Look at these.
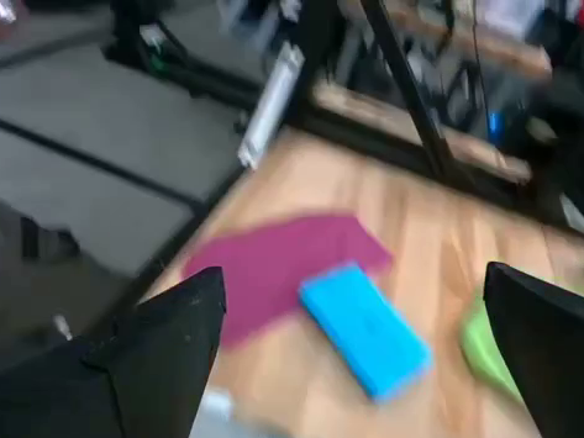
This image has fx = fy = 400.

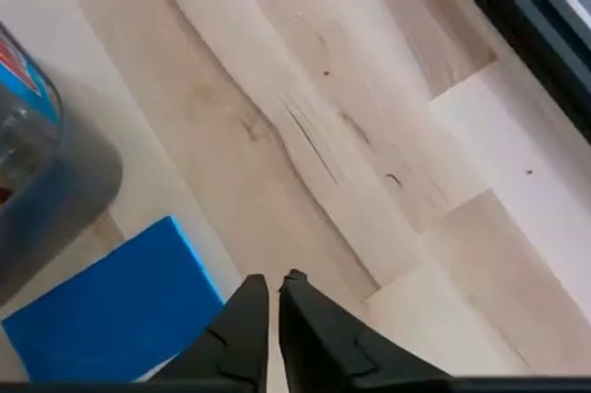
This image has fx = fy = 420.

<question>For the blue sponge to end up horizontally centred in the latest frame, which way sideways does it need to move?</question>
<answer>right</answer>
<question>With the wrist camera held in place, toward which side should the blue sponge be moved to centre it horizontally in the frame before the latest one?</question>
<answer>left</answer>
